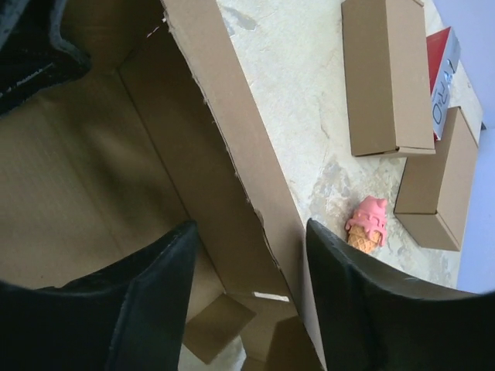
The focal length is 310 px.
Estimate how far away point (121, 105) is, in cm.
19.2
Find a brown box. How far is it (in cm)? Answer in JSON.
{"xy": [124, 152], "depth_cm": 19.2}
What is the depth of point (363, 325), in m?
0.071
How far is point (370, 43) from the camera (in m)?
0.321
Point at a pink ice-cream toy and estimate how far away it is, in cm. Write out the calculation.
Position in the image: (366, 226)
Endpoints: (346, 223), (385, 224)
Span in the image = √((385 - 346)² + (224 - 223)²) = 39 px
Actual span ≈ 3.9 cm
Depth = focal length · actual span / span in the image = 310 · 3.9 / 39 = 31.0 cm
